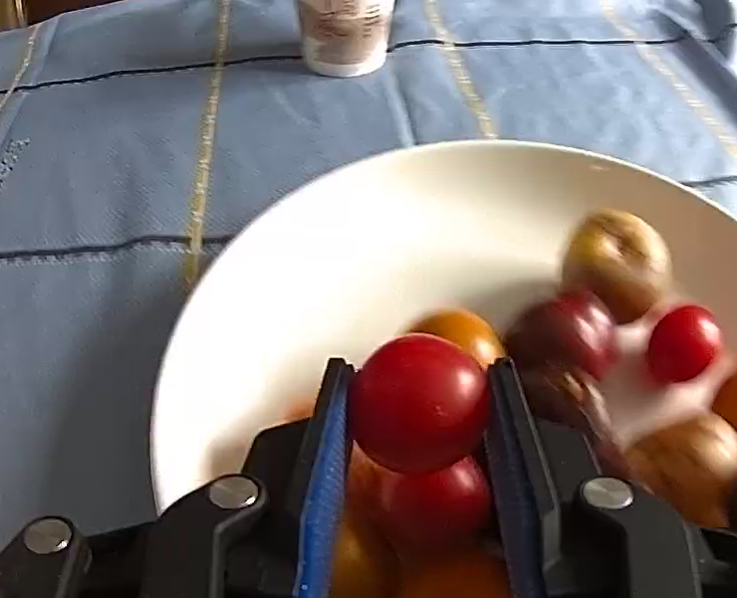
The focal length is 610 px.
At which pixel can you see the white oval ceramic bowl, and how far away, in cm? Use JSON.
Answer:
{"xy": [328, 269], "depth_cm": 23.8}

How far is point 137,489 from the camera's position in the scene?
197mm

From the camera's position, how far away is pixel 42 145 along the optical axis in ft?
1.046

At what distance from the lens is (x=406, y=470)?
0.377 feet

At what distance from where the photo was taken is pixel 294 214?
233mm

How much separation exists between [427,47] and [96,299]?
0.270 metres

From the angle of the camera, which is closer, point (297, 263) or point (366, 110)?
point (297, 263)

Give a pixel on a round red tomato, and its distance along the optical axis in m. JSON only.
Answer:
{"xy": [422, 416], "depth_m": 0.109}

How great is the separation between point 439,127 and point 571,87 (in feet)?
0.345

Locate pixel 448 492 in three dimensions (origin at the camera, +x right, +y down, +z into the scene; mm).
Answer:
(19, 48, 146)

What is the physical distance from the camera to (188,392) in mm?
187

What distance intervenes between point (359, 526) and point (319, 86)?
28.0cm

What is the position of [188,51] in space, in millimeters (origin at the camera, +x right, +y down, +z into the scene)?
(-127, -167, 385)

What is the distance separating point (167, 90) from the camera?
35.5 centimetres

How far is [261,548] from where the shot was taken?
78mm

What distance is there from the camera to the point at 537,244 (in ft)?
0.853

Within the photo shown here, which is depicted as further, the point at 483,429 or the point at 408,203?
the point at 408,203

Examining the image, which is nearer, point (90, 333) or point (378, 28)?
point (90, 333)

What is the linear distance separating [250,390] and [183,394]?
0.091 feet
